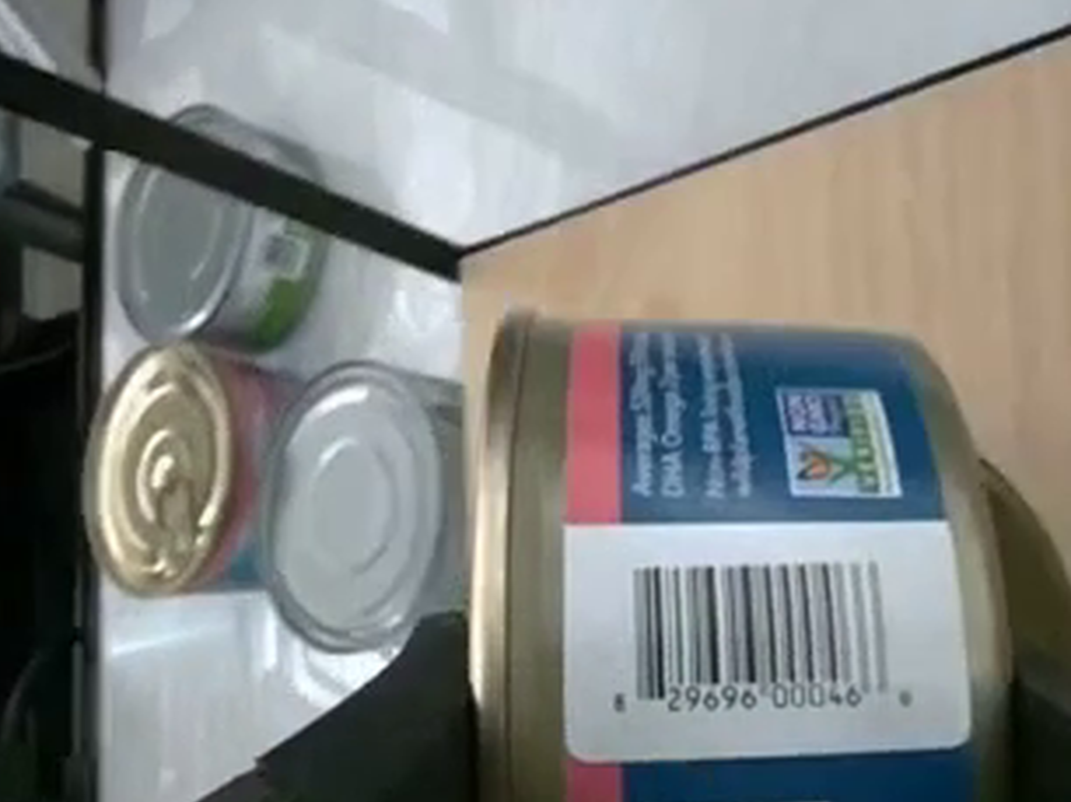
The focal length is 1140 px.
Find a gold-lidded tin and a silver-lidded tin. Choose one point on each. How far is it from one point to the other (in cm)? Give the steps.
Gold-lidded tin: at (659, 404), depth ~ 9.4 cm
Silver-lidded tin: at (215, 260), depth ~ 38.9 cm
Difference in the image plane ~ 16.0 cm
Depth difference = 38.9 - 9.4 = 29.5 cm
Total distance = sqrt(difference in the image plane**2 + depth difference**2) = sqrt(16.0**2 + 29.5**2) = 33.6 cm
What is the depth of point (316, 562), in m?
0.335
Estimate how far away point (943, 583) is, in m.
0.089
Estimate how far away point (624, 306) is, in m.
0.255
